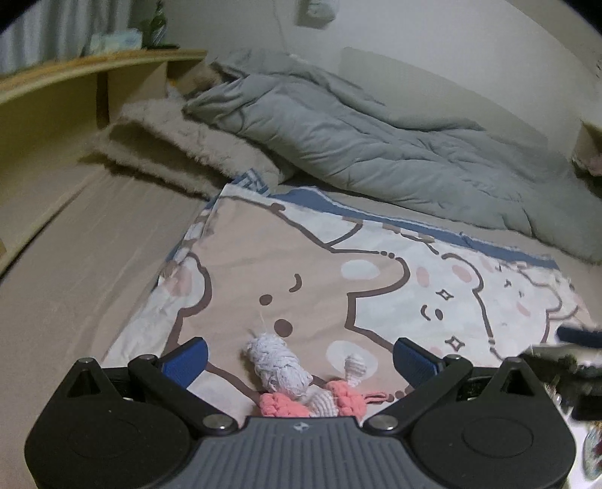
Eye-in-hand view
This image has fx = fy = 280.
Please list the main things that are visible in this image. Gripper, yarn items, cartoon-printed cloth, grey duvet, beige cushions, wooden shelf, bottle, curtain
Give me the direct distance from the bear mat located at x=301, y=271 to the bed sheet located at x=75, y=263. In centimeters, please. 36.7
Am I right that the spot at x=228, y=221 is closer to the camera than the spot at x=271, y=406, or not? (Y/N) N
Distance to the bear mat located at x=301, y=271 exceeds distance to the spot at x=187, y=304 by how much, in centimeters? 10.1
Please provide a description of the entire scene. A black gripper with blue pads extends into the foreground above a bed, where white and coral-pink yarn items rest on a cloth printed with cartoon animals. Behind the cloth lie a rumpled grey duvet and beige fuzzy cushions. A wooden shelf holding a green bottle stands on the left, and a pale wall forms the background.
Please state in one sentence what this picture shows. The picture shows a robotic gripper positioned over a bed, facing a cloth printed with cartoon animals on which some yarn items lie.
